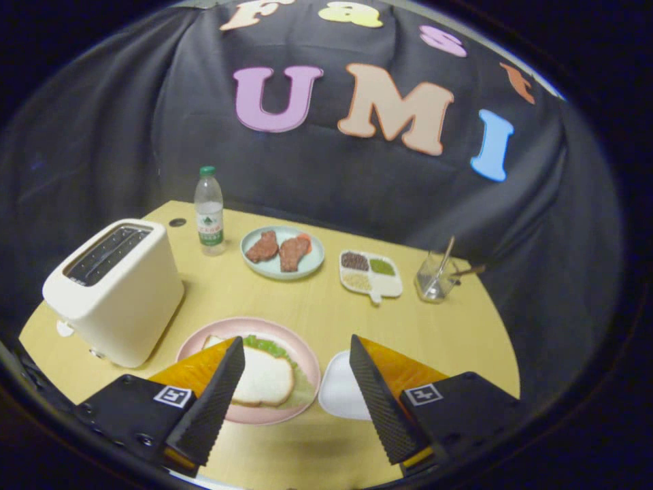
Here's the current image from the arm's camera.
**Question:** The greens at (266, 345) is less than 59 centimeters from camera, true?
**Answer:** yes

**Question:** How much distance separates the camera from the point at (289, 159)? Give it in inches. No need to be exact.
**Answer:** 29

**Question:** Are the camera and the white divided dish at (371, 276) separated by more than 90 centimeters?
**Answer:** no

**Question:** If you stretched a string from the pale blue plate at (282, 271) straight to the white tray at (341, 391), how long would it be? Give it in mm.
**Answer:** 315

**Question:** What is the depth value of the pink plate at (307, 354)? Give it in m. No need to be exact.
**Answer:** 0.30

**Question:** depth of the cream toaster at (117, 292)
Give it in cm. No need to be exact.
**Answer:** 17

